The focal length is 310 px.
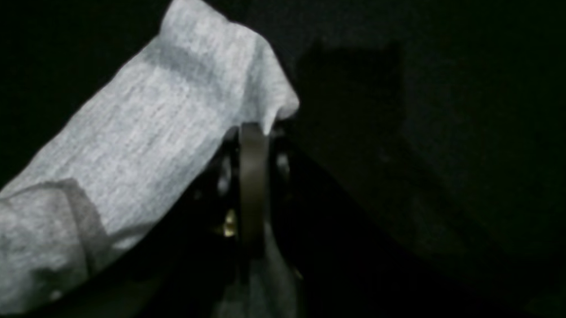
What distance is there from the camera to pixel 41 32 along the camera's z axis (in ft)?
0.385

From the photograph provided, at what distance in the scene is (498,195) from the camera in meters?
0.122

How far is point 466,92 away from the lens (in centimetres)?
12.1

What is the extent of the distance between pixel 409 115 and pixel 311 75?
40 millimetres

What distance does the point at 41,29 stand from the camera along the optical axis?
117 mm

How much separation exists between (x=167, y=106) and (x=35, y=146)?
5.8 cm

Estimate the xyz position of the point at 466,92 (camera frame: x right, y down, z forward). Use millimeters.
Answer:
(69, -25, 121)

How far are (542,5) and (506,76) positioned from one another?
3.1 cm

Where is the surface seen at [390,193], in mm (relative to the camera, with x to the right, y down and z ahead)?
(40, 13, 120)

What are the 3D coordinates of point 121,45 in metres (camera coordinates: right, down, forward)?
(-0.065, -0.046, 0.119)

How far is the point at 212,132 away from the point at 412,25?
86mm

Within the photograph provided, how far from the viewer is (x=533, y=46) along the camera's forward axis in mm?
122

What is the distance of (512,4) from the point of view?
12.1 cm

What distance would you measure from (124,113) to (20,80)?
0.050 meters

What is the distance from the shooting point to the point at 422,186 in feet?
0.396

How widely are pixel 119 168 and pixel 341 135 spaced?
8.4cm

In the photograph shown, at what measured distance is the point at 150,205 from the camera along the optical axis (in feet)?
0.367

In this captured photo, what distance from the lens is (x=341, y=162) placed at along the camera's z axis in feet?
0.394
